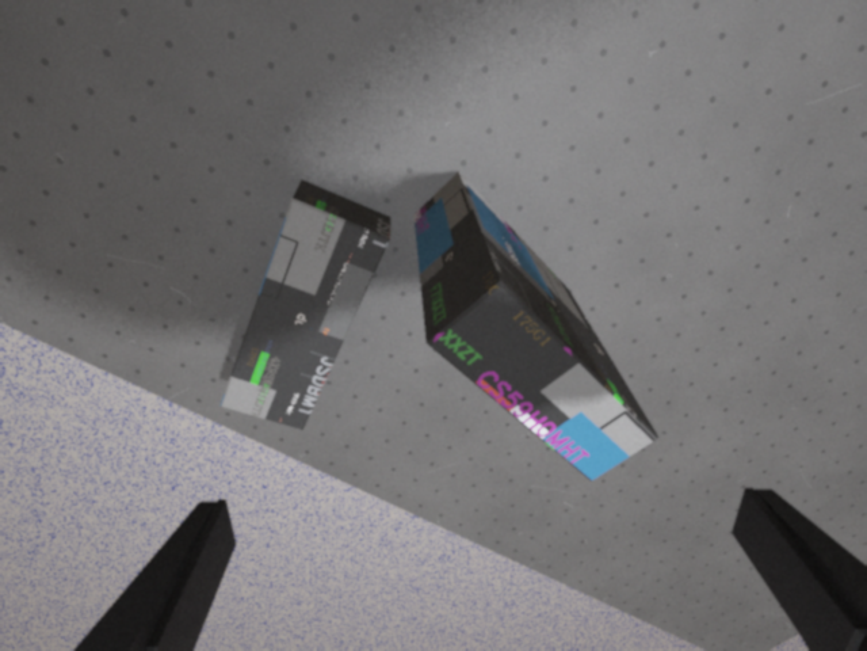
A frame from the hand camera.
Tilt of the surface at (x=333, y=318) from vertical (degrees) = 90
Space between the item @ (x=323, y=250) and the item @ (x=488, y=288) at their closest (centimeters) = 0.9
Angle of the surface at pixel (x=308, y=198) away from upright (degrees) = 1
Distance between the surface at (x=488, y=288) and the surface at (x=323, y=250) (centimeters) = 8.7
